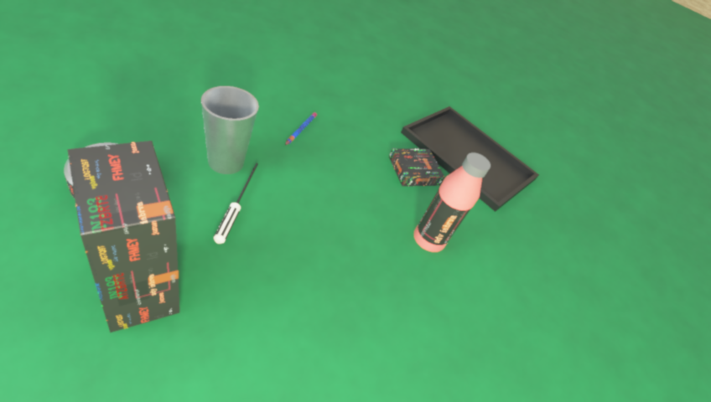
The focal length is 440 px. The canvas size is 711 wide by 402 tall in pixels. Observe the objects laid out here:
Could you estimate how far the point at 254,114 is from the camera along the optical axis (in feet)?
1.781

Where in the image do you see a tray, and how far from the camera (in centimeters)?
(463, 140), 80.9 centimeters

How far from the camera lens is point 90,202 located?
0.333 metres

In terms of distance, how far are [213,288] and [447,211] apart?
0.294m

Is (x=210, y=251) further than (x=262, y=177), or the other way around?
(x=262, y=177)

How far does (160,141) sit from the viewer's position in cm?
61.2

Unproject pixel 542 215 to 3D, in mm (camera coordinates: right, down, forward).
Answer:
(312, 24, 728)

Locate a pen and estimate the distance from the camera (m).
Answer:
[301, 128], 0.702 m

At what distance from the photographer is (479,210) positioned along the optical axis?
2.276 feet

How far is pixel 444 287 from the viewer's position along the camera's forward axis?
57.3cm

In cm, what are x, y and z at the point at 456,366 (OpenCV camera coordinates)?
(11.6, 19.0, 50.2)

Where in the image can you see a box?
(416, 167)

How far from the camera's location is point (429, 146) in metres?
0.749

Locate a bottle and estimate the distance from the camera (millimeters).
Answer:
(451, 203), 542 millimeters

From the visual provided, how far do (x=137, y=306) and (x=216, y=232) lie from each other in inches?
5.16

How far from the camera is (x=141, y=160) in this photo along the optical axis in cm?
37.3

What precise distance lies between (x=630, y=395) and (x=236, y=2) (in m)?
0.974

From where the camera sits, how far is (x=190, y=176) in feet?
1.918

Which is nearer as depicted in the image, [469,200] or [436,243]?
[469,200]

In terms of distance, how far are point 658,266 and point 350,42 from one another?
2.368 feet

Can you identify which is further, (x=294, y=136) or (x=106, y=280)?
(x=294, y=136)
